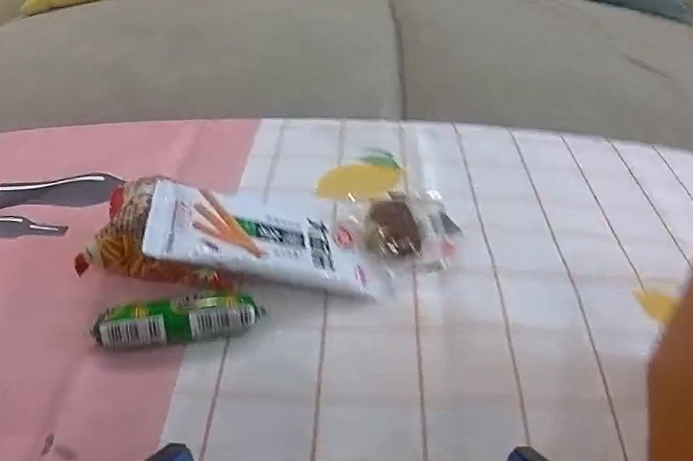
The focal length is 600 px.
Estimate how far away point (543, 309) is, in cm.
33.0
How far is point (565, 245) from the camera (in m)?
0.375
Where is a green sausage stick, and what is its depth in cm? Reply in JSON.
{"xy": [179, 321], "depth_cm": 29.0}
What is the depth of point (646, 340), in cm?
31.4
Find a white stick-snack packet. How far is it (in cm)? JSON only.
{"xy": [256, 242], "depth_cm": 31.7}
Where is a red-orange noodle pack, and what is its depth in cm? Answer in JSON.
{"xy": [138, 242], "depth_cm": 30.5}
